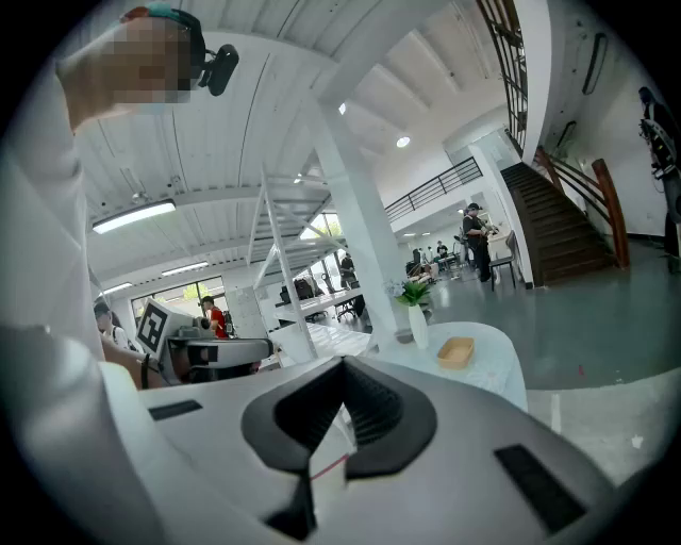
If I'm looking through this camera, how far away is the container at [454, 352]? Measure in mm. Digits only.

540

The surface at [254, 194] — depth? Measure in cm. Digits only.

202.1

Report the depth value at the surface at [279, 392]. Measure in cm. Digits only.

5.5

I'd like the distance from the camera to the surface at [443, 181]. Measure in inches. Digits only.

174.7

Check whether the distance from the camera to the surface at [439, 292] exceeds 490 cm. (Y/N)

N

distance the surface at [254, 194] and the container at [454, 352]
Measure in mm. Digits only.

2732

